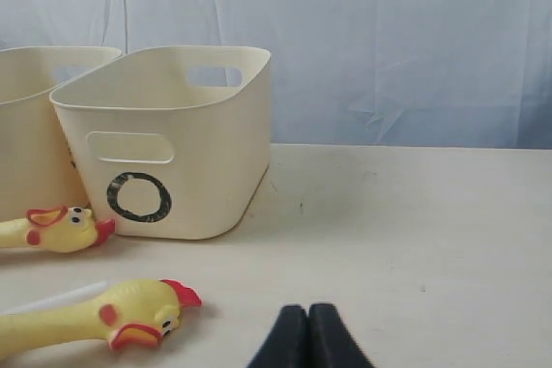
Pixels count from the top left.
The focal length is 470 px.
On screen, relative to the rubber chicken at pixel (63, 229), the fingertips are lower.
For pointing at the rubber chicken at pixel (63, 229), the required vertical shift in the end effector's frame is down.
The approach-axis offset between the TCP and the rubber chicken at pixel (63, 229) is 315 mm.
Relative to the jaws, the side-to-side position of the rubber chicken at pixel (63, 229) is 224 mm left.
